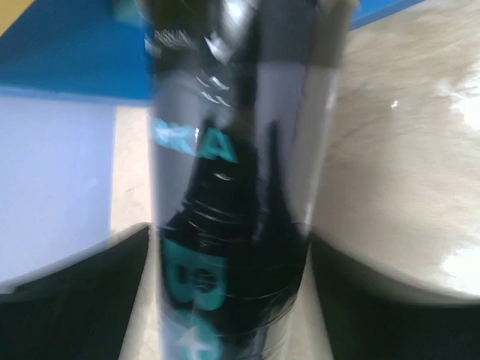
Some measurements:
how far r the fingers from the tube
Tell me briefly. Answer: 0.074 m from the fingertips.
